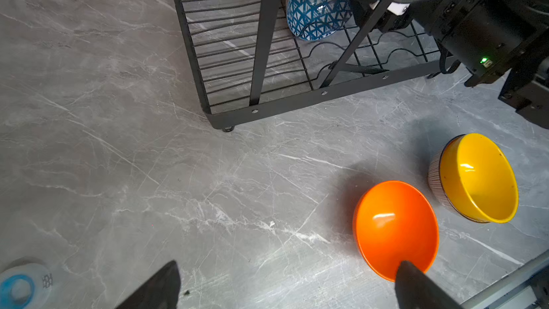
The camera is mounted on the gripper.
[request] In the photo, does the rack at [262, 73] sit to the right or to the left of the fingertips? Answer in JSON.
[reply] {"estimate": "left"}
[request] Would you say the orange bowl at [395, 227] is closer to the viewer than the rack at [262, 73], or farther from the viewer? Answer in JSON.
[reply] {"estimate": "farther"}
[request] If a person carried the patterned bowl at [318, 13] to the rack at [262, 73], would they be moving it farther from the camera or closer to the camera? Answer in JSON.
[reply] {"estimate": "closer"}
